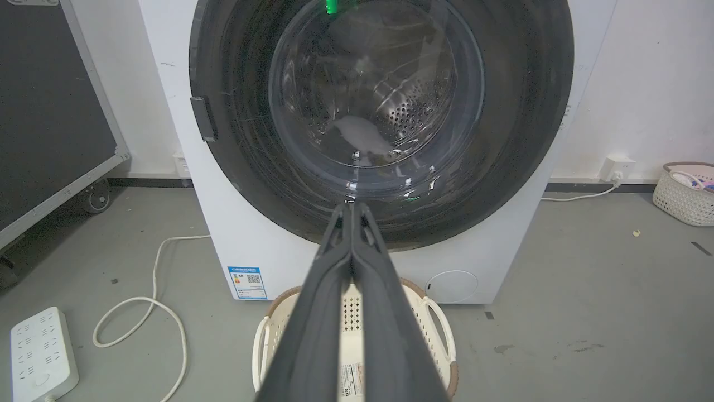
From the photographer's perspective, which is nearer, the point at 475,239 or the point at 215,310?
the point at 475,239

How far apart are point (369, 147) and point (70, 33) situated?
3.455 ft

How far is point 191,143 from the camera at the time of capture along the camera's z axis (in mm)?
423

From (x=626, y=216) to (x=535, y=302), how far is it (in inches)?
25.07

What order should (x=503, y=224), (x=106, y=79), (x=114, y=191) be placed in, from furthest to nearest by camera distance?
(x=114, y=191)
(x=106, y=79)
(x=503, y=224)

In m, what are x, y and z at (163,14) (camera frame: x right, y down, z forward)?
(-0.247, -0.231, 0.332)

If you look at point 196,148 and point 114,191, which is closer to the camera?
point 196,148

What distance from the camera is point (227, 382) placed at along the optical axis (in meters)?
0.513

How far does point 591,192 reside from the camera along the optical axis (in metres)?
1.074

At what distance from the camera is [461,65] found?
377 millimetres

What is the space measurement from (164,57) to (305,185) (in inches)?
10.34

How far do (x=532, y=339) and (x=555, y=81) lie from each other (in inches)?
21.74

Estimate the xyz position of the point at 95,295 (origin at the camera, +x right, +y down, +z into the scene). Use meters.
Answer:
(-0.688, 0.263, 0.682)

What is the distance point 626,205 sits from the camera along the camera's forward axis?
100.6cm

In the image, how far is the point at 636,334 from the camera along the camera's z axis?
0.586 metres

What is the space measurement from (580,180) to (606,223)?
7.96 inches

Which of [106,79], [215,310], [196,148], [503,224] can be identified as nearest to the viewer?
[196,148]

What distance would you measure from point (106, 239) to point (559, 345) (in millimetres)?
1312

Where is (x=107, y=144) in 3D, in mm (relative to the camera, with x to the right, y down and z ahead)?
(-906, -186, 954)

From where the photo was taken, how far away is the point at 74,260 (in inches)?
30.93

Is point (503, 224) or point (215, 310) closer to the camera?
point (503, 224)

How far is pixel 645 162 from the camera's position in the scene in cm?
103.2

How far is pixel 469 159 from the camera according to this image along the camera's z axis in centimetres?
40.2
